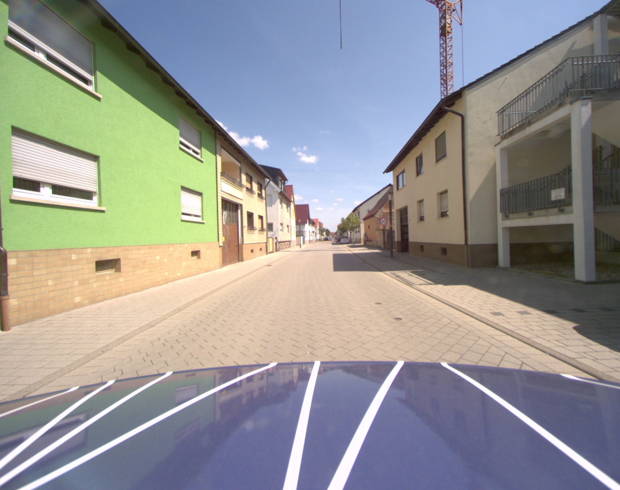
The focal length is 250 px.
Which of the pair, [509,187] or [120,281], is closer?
[120,281]

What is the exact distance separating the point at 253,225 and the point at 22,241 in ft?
47.6

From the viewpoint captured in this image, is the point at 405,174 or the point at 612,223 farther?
the point at 405,174

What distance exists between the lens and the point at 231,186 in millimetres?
14893

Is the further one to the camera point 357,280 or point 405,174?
point 405,174

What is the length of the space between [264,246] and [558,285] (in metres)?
19.2

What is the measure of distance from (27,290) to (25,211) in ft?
5.01

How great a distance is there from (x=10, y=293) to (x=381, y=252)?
19.6m

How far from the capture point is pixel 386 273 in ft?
33.8

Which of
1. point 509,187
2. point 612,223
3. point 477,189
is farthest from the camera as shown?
point 477,189

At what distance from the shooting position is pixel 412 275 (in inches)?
365

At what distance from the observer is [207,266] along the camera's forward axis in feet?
39.0

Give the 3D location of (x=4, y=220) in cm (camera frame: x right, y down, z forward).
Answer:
(-551, -45, 463)

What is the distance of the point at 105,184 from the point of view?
6668mm

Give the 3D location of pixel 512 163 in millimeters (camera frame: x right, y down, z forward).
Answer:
(7990, -3188, 9328)

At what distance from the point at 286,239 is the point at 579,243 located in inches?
1114

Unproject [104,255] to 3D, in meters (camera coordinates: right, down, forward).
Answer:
(-5.27, 0.25, 6.54)

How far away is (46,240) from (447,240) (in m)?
13.7

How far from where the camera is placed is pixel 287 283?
30.1 feet

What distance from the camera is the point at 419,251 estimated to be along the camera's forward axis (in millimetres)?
15492

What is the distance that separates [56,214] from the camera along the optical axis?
550 cm

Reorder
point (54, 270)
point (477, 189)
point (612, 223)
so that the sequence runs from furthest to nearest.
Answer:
point (477, 189)
point (612, 223)
point (54, 270)

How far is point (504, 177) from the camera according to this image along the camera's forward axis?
8.93m
